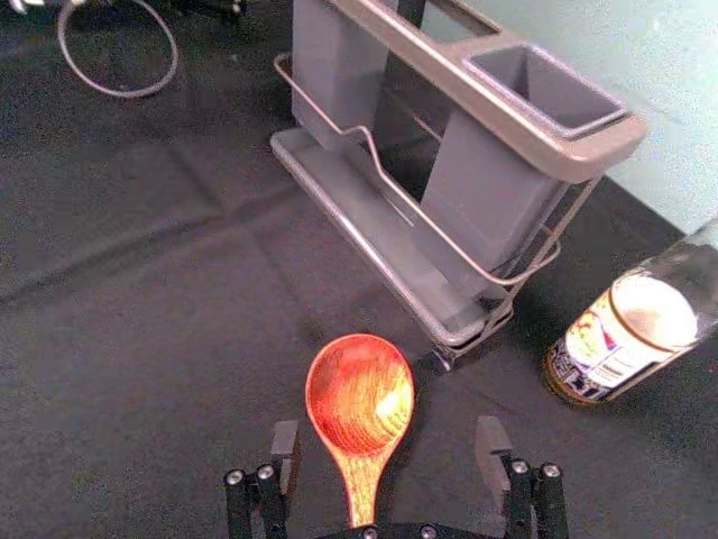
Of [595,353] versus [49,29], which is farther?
[49,29]

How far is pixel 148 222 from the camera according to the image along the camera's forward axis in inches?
12.72

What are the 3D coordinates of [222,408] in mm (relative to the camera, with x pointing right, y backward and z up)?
(-77, -252, -79)

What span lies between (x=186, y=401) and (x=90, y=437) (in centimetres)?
5.0

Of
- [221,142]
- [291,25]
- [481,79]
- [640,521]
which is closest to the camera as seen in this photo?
[481,79]

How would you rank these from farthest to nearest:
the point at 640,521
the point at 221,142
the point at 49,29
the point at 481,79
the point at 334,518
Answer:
the point at 49,29 → the point at 221,142 → the point at 640,521 → the point at 334,518 → the point at 481,79

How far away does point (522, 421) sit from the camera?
0.892 feet

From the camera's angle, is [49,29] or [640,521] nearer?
[640,521]

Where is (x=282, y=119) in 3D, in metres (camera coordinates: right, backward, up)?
(-0.071, -0.414, 0.142)

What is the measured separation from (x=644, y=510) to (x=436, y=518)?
124 mm

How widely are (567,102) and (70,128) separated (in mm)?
381

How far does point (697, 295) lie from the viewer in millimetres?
203

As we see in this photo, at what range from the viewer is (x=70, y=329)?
0.877 ft

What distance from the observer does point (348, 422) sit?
0.25m

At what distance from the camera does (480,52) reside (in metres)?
0.20

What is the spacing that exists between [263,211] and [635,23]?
24.74 inches

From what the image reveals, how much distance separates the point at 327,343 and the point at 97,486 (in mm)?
143

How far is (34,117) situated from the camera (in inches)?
14.70

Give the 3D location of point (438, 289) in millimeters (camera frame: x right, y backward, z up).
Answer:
(56, -312, -13)

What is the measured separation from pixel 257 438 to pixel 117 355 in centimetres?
9.9

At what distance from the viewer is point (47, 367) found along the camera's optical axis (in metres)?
0.25

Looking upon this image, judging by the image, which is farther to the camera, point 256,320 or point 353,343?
point 256,320

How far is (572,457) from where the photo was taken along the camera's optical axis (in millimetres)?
263
